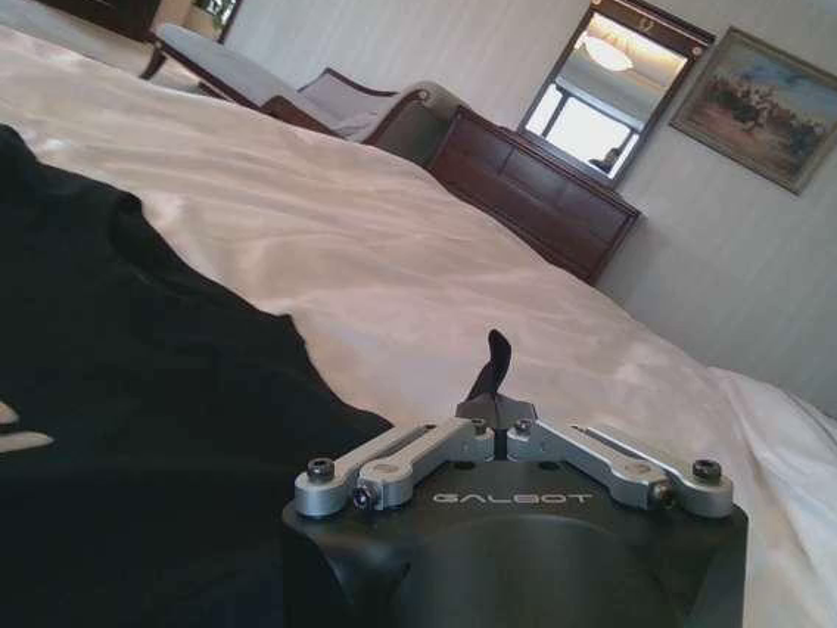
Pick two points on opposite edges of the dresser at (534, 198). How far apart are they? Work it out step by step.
Actual size ≈ 108.2 cm
Edges: (443, 142), (616, 248)
Size in pixels = √((616 − 443)² + (248 − 142)²) = 203 px
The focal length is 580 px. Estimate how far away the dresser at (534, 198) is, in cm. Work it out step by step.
Depth = focal length × actual size ÷ size in pixels = 580 × 108.2 ÷ 203 = 309.1 cm
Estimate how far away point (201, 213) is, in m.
0.557
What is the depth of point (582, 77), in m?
3.262
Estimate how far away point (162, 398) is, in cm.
31.8
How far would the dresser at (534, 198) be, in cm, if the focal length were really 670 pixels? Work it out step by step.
Depth = focal length × actual size ÷ size in pixels = 670 × 108.2 ÷ 203 = 357.1 cm
